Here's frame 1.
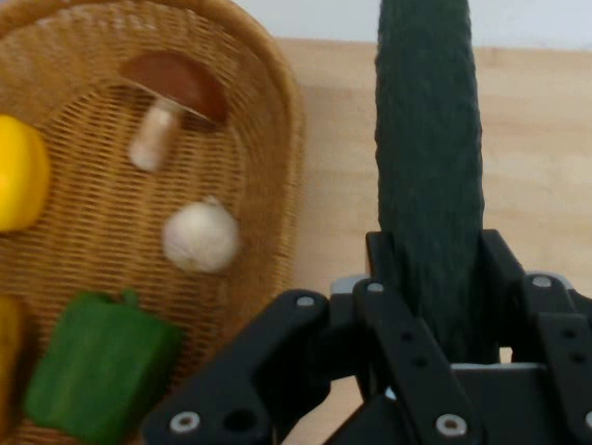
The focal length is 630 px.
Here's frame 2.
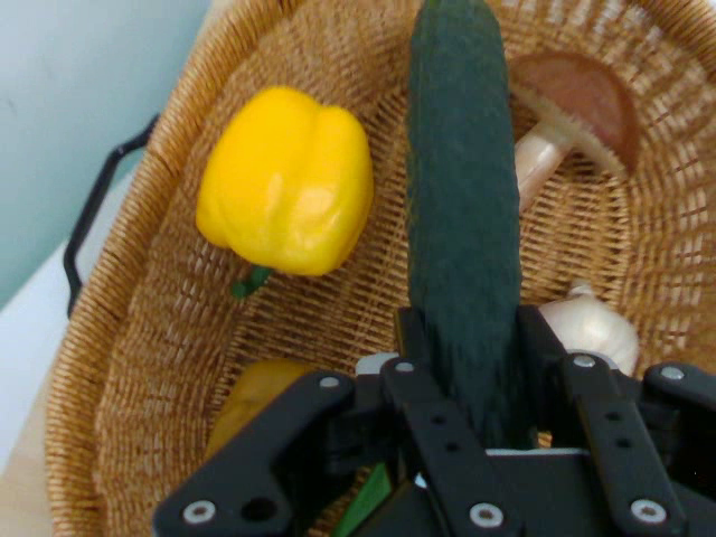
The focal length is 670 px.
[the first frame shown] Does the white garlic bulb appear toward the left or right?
left

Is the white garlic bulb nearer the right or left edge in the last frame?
right

